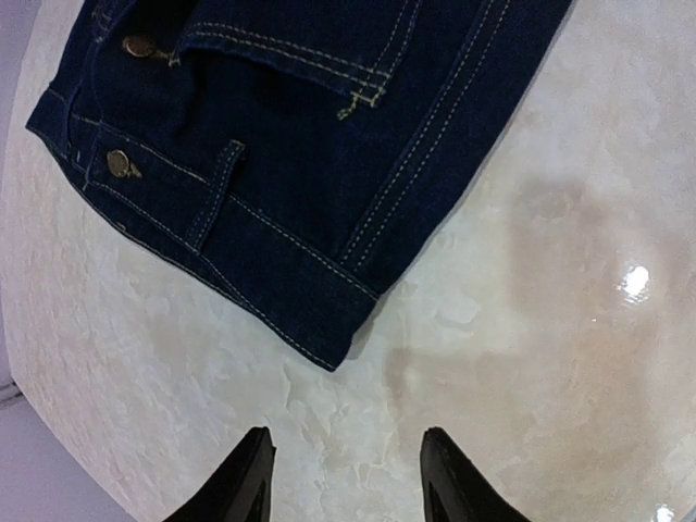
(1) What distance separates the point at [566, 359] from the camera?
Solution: 14.0 centimeters.
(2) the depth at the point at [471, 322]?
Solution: 15.4 centimeters.
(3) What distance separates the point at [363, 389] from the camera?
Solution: 17.7 centimeters.
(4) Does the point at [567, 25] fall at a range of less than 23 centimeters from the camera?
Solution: Yes.
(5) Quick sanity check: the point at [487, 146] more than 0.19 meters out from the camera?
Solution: No.
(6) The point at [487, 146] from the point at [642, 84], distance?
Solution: 7.9 centimeters.
